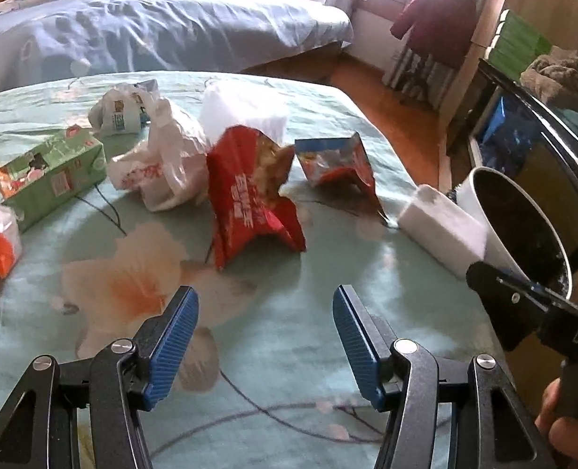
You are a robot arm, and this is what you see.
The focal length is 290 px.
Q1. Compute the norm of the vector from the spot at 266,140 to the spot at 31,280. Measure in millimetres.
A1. 170 millimetres

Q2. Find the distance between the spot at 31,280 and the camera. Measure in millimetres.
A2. 122 millimetres

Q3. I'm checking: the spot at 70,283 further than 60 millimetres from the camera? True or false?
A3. True

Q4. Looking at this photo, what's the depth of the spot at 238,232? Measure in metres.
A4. 0.155 metres

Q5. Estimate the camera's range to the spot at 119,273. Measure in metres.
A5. 0.147 metres

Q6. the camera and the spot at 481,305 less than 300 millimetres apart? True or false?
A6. True

